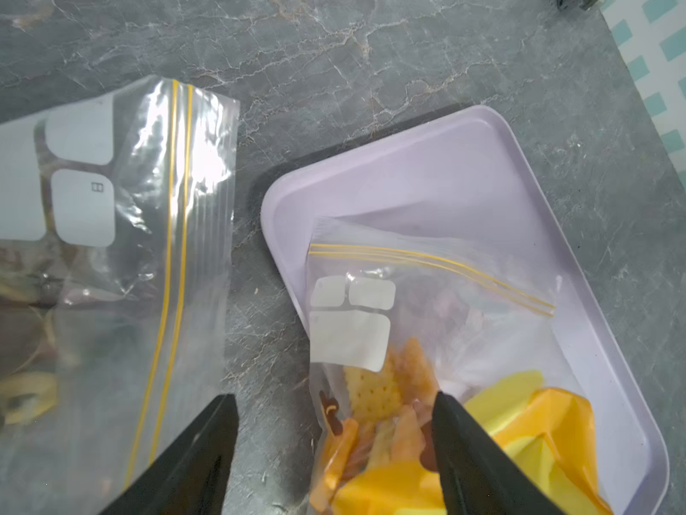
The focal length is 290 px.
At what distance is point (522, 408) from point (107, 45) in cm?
31.3

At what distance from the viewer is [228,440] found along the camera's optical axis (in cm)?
9.6

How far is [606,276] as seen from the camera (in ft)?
1.089

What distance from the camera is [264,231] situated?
7.65 inches

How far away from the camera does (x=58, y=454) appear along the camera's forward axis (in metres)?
0.143

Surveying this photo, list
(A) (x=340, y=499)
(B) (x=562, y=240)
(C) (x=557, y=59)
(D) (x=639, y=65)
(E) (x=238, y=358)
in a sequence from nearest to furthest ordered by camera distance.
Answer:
(A) (x=340, y=499), (E) (x=238, y=358), (B) (x=562, y=240), (C) (x=557, y=59), (D) (x=639, y=65)

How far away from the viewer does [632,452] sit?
292 millimetres

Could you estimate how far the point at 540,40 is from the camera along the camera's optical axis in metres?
0.370

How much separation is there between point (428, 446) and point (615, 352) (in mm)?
279

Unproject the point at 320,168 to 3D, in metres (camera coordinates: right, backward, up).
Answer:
(-0.017, -0.219, 0.064)

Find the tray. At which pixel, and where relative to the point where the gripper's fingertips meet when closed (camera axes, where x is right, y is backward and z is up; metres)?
(451,178), offset (0.103, -0.172, 0.116)

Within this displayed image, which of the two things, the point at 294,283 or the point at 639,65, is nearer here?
the point at 294,283

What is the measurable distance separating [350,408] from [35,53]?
27.4 centimetres

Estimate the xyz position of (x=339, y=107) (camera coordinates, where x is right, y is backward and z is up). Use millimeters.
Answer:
(-4, -241, 118)

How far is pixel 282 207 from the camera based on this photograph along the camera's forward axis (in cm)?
20.4

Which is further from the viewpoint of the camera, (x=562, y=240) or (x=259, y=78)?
(x=562, y=240)

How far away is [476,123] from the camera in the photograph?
0.293 meters

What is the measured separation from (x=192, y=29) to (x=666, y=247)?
58.0 cm
